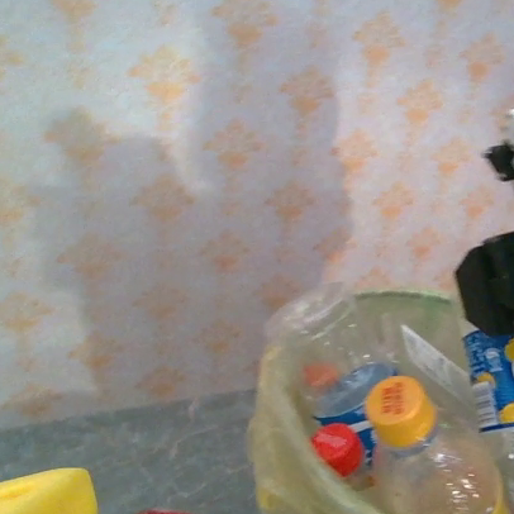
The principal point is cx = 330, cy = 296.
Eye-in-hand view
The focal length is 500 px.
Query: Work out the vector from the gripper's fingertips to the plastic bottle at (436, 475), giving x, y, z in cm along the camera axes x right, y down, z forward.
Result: (5.3, 5.7, 16.0)
